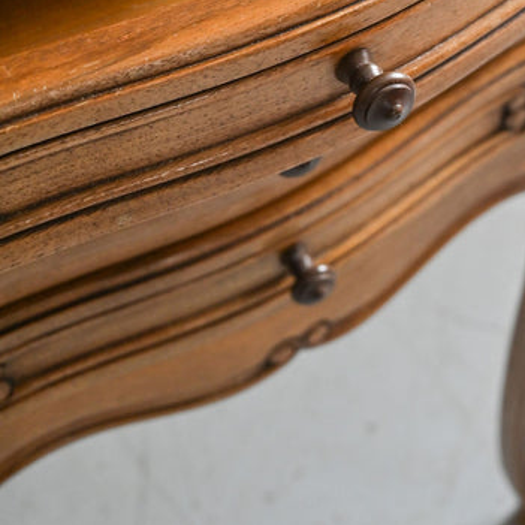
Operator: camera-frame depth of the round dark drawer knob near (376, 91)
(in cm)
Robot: 74.6 centimetres.
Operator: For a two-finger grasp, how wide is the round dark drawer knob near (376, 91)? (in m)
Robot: 0.025 metres.
